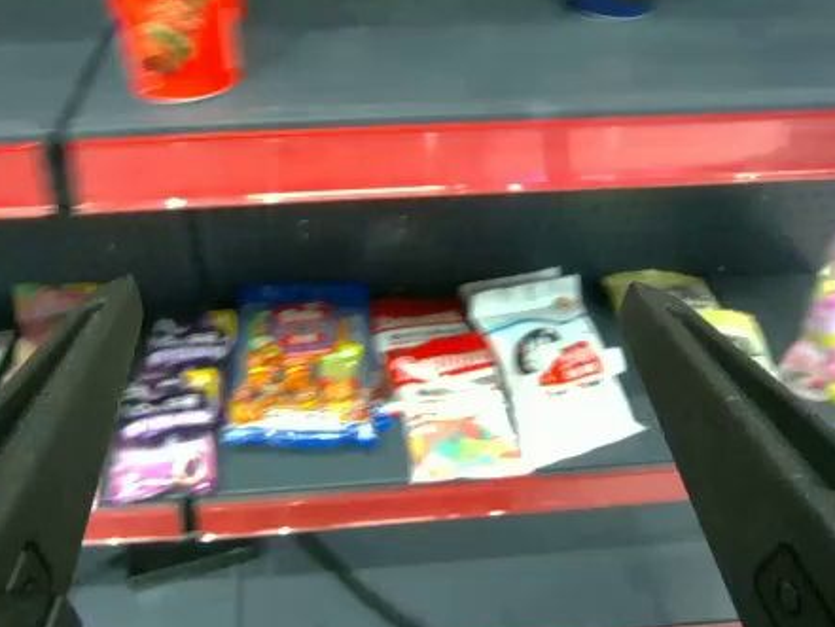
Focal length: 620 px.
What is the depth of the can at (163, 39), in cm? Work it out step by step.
Real size ≈ 6.6 cm
Edge pixels: (122, 39), (239, 39)
Size in pixels = 239 - 122 = 117 px
Distance = focal length · real size / size in pixels = 620 · 6.6 / 117 = 35.0 cm
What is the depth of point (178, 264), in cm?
78.0
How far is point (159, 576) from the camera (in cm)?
96.1
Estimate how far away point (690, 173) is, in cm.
36.4
